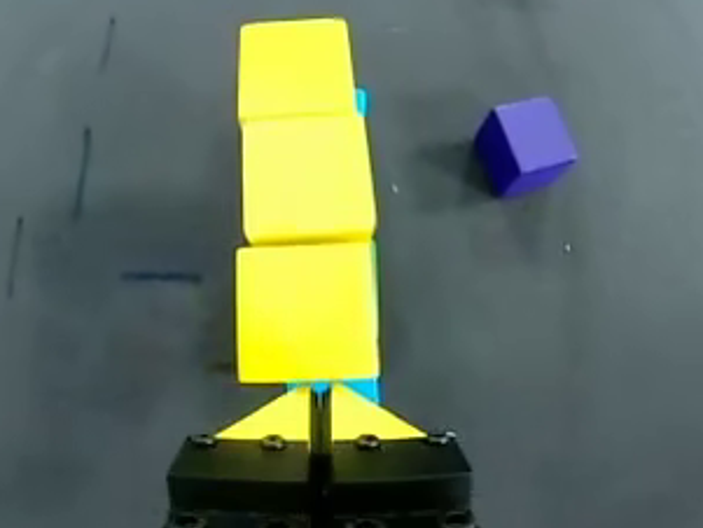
> How wide do my fingers need to spread to hold the yellow cube at column 304, row 297 (centimetres)? Format: JSON
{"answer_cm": 3.1}
